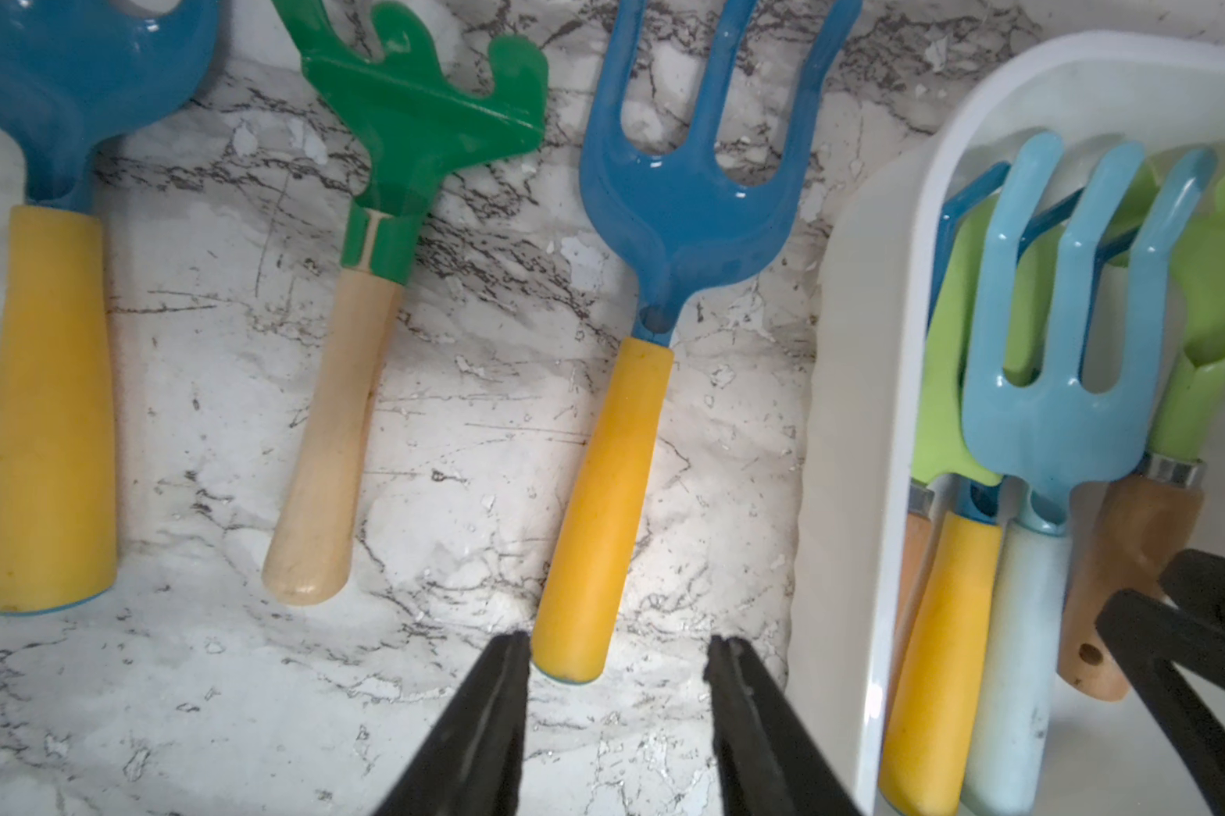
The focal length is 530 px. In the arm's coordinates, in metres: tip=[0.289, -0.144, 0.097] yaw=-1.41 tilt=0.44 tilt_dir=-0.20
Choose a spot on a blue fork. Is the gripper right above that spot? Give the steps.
Blue fork: at (65, 70)
Spot straight below the gripper: (578, 524)
Error right in the image: about -0.138 m
Error up in the image: about 0.122 m
Image right, in the arm's axes = (cos(yaw), sin(yaw)) = (cos(-1.41), sin(-1.41)) = (0.160, -0.987)
Image up, in the arm's axes = (-sin(yaw), cos(yaw)) = (0.987, 0.160)
Move = error right * image right + error up * image up = -0.138 * (0.160, -0.987) + 0.122 * (0.987, 0.160) = (0.098, 0.156) m
Target = tip + move = (0.289, -0.144) + (0.098, 0.156) = (0.387, 0.012) m
Length of the move = sqrt(0.098^2 + 0.156^2) = 0.184 m
Lined up (within 0.02 m)? 0.184 >= 0.02, so no
